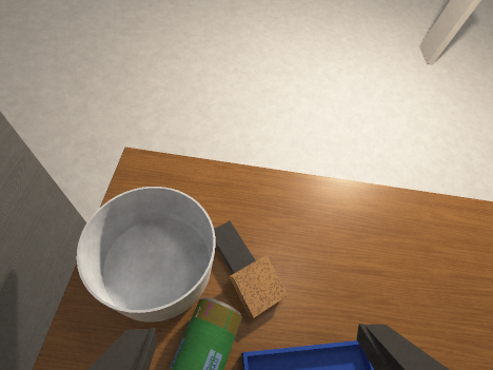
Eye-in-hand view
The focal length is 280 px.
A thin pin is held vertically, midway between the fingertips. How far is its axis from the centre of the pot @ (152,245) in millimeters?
190 mm
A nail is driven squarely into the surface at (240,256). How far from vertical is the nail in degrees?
0 degrees
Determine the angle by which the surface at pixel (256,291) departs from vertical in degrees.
72 degrees
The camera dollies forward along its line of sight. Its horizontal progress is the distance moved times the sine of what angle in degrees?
35 degrees
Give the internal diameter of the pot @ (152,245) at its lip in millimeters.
194 mm
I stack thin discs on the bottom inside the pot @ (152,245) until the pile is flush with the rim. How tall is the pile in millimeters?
105 mm
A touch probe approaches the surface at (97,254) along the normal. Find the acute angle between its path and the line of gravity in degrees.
88 degrees
